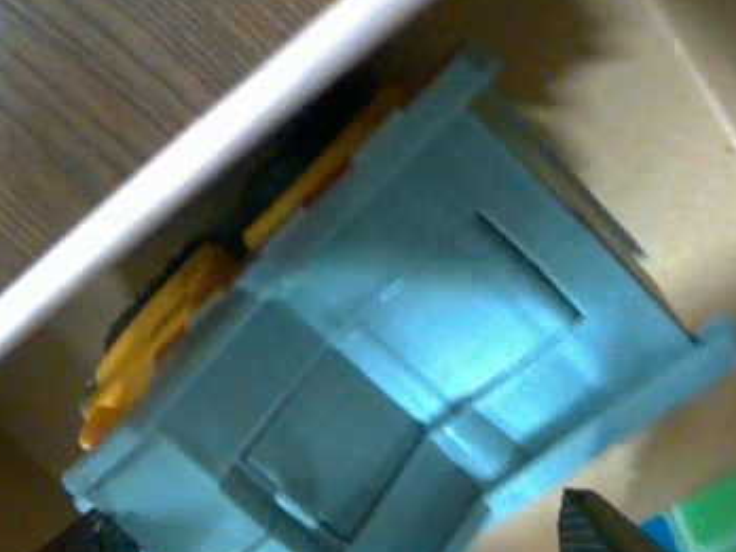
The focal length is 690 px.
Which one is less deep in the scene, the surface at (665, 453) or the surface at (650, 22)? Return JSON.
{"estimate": "surface at (650, 22)"}
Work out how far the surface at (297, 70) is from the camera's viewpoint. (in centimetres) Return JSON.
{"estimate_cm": 13.4}
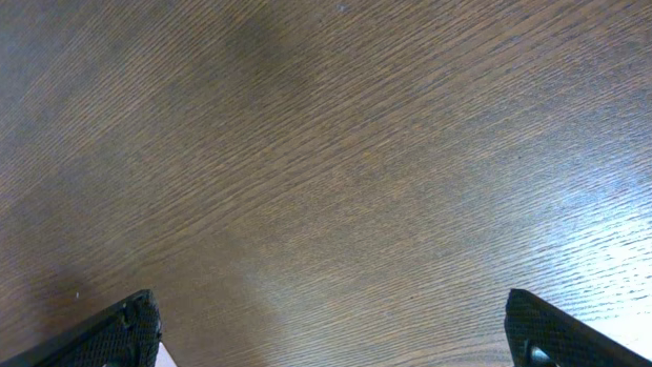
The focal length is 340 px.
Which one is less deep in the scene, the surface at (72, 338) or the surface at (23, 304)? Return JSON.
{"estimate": "surface at (72, 338)"}
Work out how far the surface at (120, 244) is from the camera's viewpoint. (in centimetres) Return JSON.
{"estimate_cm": 27.9}
